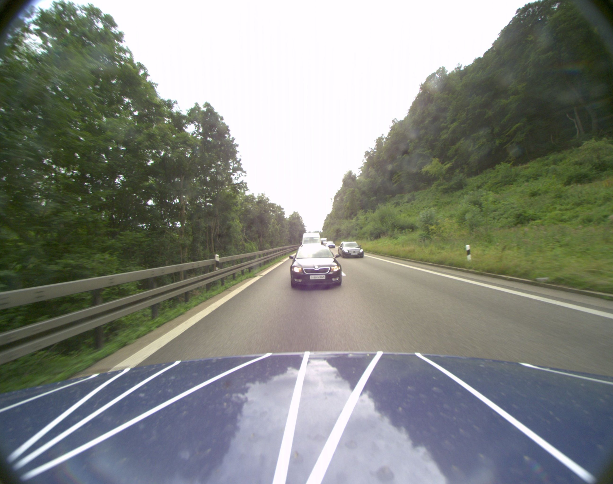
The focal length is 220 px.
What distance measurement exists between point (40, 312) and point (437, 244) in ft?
61.6

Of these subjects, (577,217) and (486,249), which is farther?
(577,217)

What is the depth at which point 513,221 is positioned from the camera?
79.0 ft

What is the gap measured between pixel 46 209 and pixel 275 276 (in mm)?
8017

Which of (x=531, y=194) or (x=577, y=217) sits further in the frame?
(x=531, y=194)

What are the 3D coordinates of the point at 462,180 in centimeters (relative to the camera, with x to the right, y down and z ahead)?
(3933, -1604, 5451)

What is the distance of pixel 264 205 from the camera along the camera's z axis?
3522 cm

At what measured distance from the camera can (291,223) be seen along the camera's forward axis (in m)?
75.0

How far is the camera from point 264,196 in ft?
116

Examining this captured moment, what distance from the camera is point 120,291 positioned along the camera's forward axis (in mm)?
3953

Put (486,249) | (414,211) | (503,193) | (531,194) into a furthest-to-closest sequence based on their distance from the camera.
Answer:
1. (414,211)
2. (503,193)
3. (531,194)
4. (486,249)

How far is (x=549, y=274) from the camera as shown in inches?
253

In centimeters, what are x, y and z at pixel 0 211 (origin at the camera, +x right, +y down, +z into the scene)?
(-684, -72, 478)

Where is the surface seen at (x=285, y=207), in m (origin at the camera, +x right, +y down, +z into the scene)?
(-6.57, -10.72, 62.28)

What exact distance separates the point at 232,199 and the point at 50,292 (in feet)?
49.0

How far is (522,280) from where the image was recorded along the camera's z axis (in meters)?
6.91

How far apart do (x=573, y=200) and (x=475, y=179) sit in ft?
132

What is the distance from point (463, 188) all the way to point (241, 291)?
66102mm

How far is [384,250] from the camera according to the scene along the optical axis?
20.8 metres

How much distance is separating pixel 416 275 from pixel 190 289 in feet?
29.1

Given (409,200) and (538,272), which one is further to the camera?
(409,200)

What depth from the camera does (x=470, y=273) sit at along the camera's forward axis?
29.3ft

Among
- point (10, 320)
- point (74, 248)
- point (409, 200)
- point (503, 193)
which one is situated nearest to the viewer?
point (10, 320)
